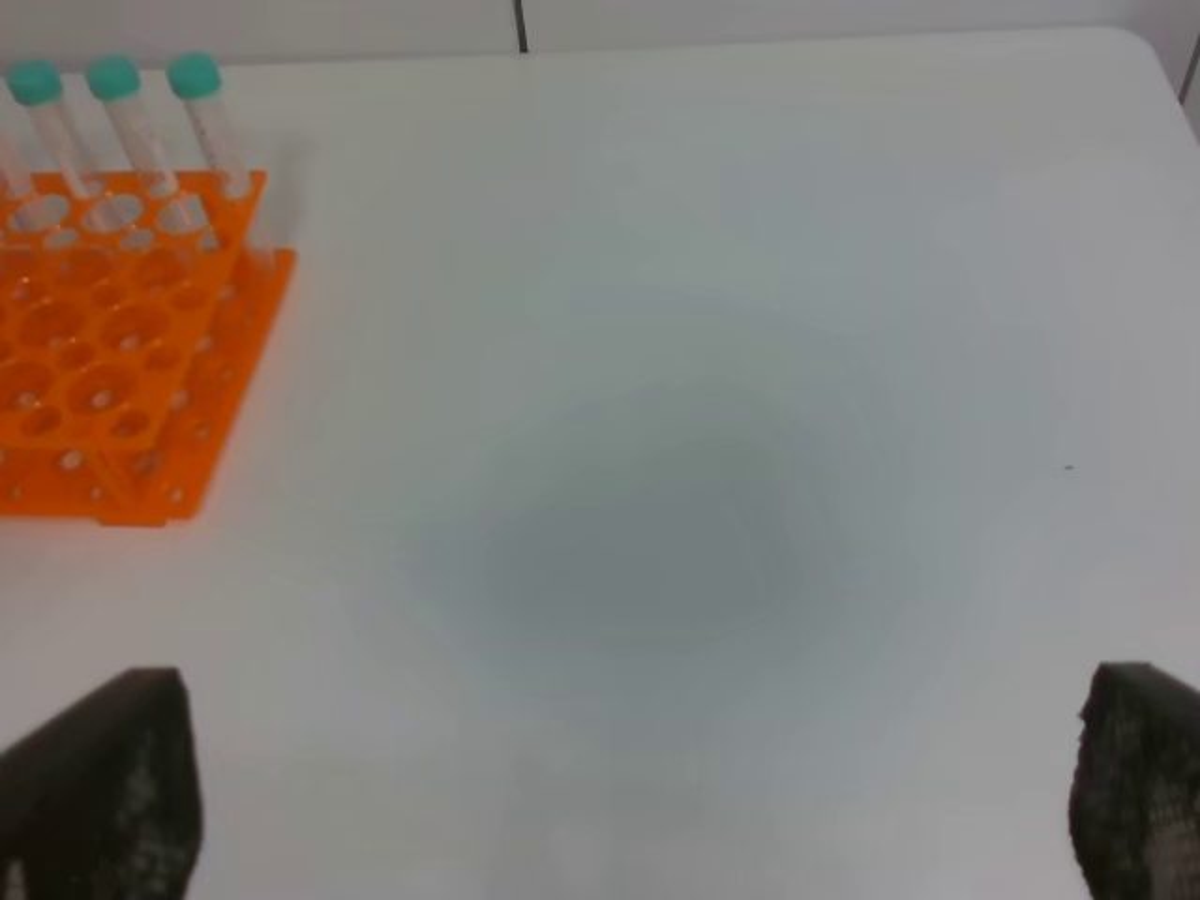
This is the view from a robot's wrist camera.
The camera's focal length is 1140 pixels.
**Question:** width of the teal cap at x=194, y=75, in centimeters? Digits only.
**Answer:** 1.9

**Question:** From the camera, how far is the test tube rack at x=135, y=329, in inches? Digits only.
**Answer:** 18.7

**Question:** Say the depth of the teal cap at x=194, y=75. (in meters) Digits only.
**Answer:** 0.468

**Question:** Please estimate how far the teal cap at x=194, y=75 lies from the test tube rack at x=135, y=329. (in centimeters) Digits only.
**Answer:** 10.6

